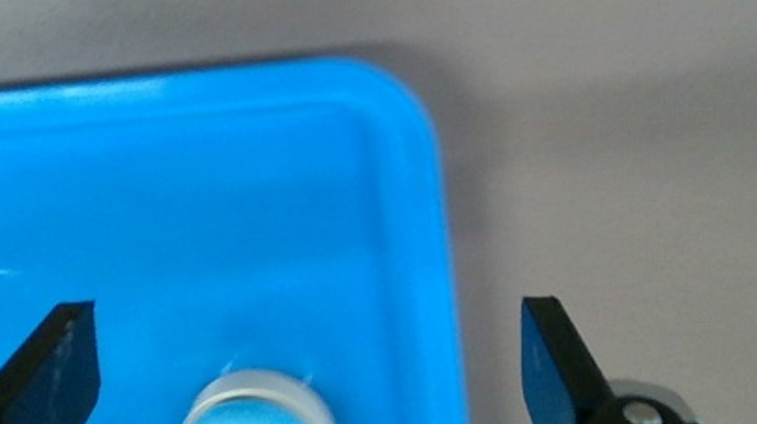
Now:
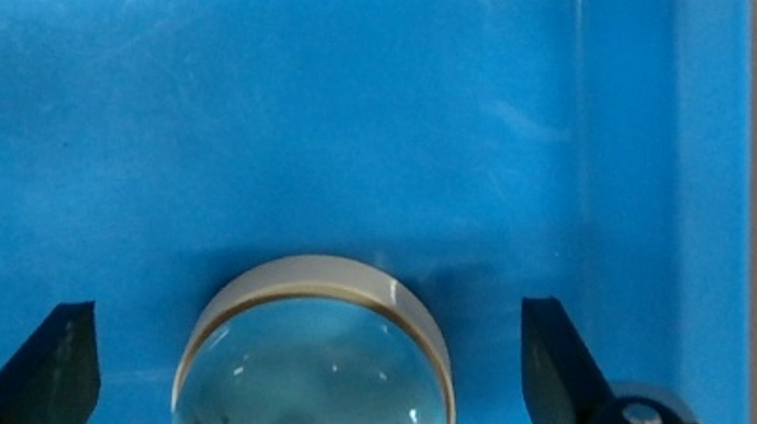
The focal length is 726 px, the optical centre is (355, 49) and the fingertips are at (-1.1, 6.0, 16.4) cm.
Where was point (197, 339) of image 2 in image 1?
[192, 417]
